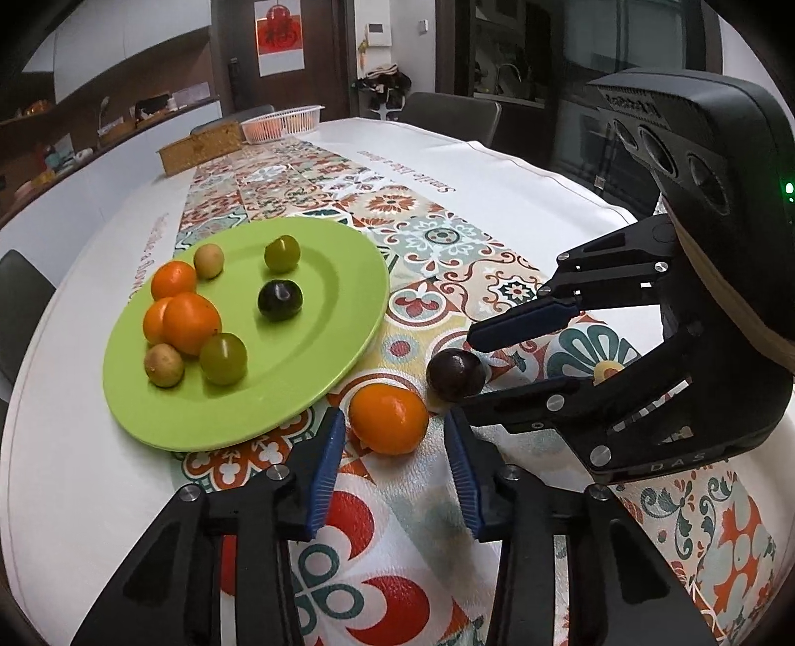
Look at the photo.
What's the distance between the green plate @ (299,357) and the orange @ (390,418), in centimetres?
Approximately 6.6 centimetres
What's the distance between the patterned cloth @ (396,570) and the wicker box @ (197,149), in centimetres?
Approximately 100.2 centimetres
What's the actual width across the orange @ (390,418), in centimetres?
Approximately 3.3 centimetres
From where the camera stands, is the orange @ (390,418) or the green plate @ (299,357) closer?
The orange
